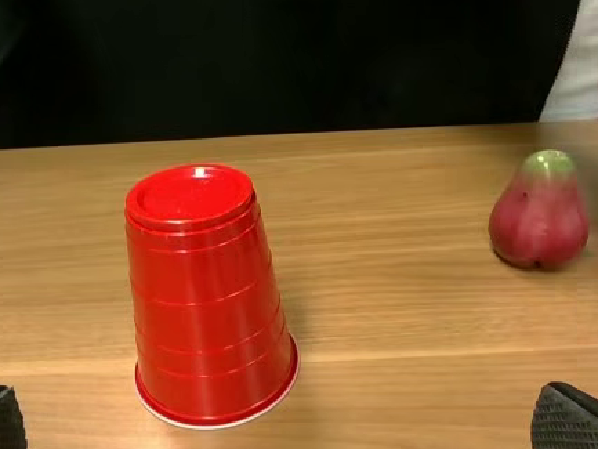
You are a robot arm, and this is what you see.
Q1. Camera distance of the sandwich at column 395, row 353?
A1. no sandwich visible

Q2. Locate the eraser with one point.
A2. no eraser in view

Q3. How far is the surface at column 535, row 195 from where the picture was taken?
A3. 0.362 m

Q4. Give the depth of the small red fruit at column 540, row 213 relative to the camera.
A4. 0.363 m

